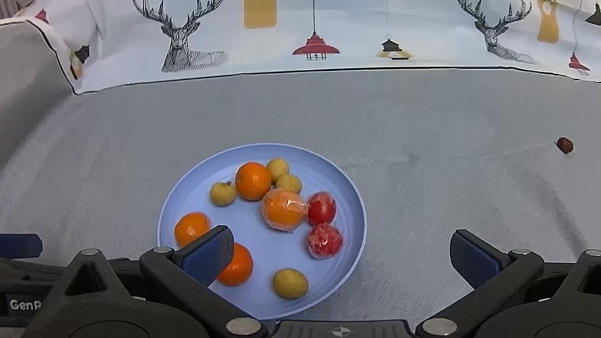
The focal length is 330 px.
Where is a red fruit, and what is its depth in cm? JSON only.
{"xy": [324, 239], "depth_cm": 28.5}
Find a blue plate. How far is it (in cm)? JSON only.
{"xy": [275, 250], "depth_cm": 29.7}
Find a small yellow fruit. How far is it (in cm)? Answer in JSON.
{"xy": [290, 284], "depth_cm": 25.4}
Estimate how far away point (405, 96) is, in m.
0.483
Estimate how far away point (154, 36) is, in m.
0.535
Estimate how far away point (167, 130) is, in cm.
40.9
